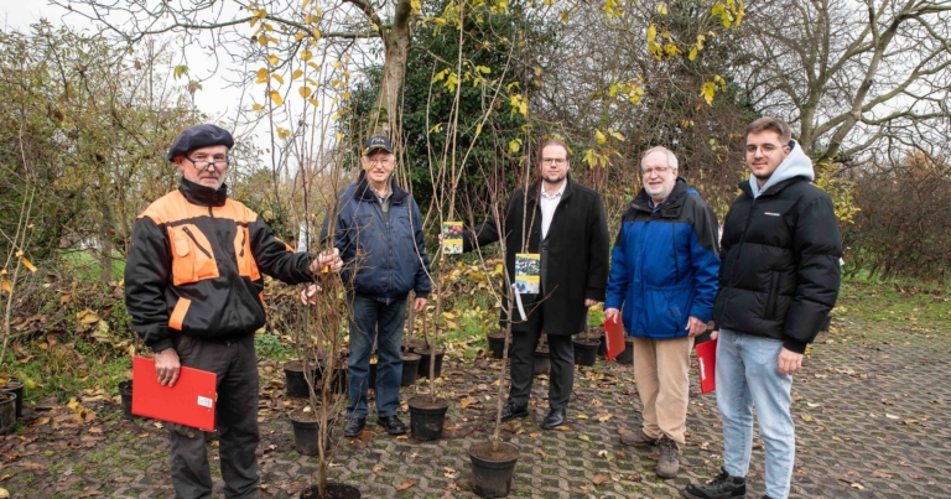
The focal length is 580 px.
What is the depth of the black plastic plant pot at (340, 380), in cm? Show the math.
Edge pixels: (339, 363), (339, 393)
Actual span ≈ 23.5 cm
Span in pixels = 393 − 363 = 30 px
Distance from the camera = focal length × actual span ÷ span in pixels = 580 × 23.5 ÷ 30 = 454.3 cm
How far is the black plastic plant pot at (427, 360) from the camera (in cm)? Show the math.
Edge pixels: (428, 347), (428, 377)
Actual span ≈ 27.1 cm
Span in pixels = 377 − 347 = 30 px
Distance from the camera = focal length × actual span ÷ span in pixels = 580 × 27.1 ÷ 30 = 523.9 cm
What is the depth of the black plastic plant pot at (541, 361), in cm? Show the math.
Edge pixels: (540, 345), (542, 374)
Actual span ≈ 28.5 cm
Span in pixels = √((542 − 540)² + (374 − 345)²) = 29 px
Distance from the camera = focal length × actual span ÷ span in pixels = 580 × 28.5 ÷ 29 = 570.0 cm
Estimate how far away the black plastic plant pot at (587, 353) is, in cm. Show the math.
Edge pixels: (586, 338), (586, 366)
Actual span ≈ 28.5 cm
Span in pixels = 366 − 338 = 28 px
Distance from the camera = focal length × actual span ÷ span in pixels = 580 × 28.5 ÷ 28 = 590.4 cm
